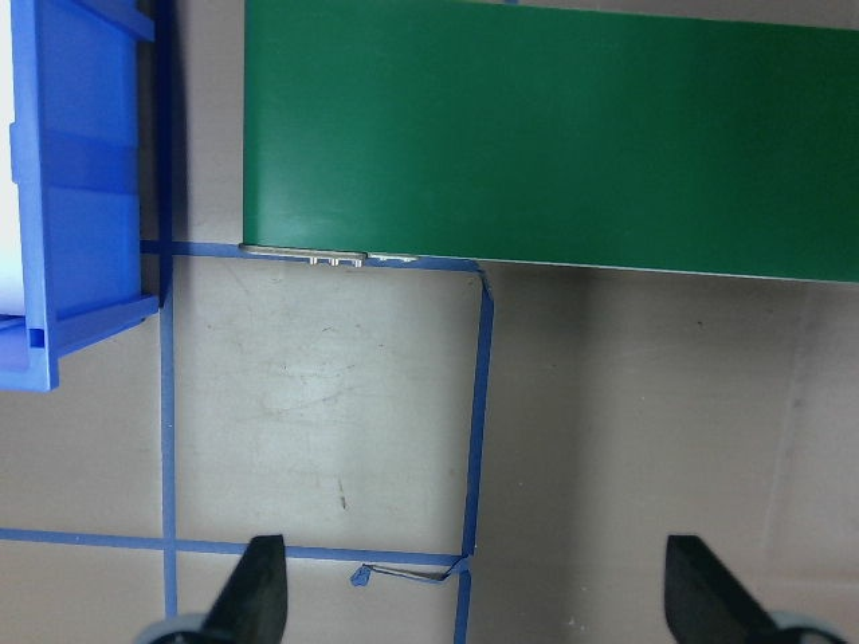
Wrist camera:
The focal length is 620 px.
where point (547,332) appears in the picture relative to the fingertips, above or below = above
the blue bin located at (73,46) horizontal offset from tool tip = 22 cm to the left
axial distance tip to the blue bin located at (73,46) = 21 cm
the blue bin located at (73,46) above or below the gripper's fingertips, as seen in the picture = above
